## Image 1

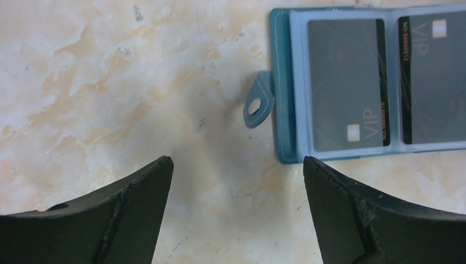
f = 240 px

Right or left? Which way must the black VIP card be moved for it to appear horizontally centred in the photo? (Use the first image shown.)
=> left
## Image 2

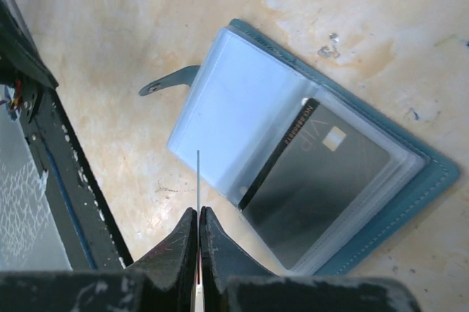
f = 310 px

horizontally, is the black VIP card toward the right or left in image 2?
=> right
